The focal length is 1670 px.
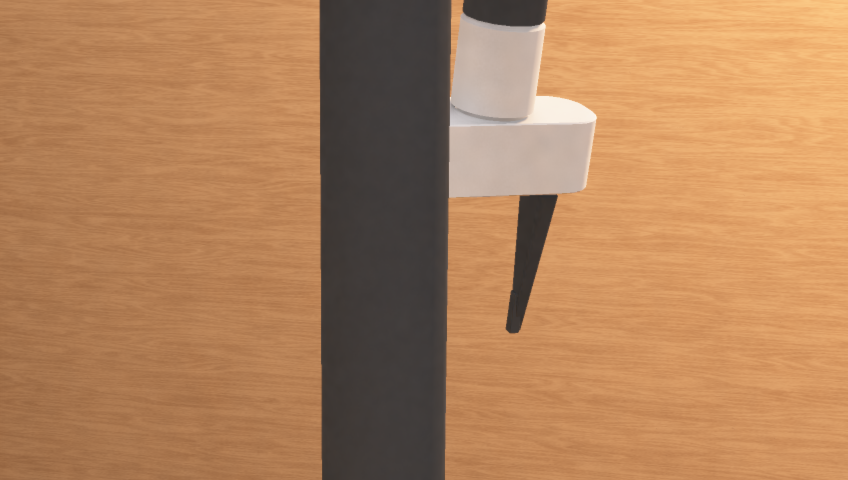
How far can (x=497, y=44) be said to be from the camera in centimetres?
94.5

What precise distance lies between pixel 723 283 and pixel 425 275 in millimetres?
3352

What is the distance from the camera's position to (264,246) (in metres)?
4.17

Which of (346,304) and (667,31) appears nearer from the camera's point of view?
(346,304)

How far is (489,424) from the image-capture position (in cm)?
407.2

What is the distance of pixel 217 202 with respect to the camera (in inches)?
164.67

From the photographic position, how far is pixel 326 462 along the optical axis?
642 millimetres

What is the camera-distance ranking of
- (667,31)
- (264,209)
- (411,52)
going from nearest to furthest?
(411,52) → (667,31) → (264,209)

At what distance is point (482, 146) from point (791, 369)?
3.05 m

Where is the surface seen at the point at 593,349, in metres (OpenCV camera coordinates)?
(0.404, 0.261, 3.986)

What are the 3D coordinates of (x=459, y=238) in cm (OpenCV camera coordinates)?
(8.6, -0.4, 403.7)

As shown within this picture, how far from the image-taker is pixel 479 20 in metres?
0.95

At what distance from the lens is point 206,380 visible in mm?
4245

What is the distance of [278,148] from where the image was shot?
412.6 centimetres

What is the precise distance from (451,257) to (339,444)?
341.8cm

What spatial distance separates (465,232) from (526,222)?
3.01 meters

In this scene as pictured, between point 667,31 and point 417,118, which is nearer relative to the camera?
point 417,118

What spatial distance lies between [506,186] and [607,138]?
2975 millimetres

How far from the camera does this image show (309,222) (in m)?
4.13

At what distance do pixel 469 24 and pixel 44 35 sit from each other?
3465 millimetres

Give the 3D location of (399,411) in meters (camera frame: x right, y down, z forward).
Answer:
(-0.009, 0.064, 0.622)

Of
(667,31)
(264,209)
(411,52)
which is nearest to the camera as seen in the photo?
(411,52)
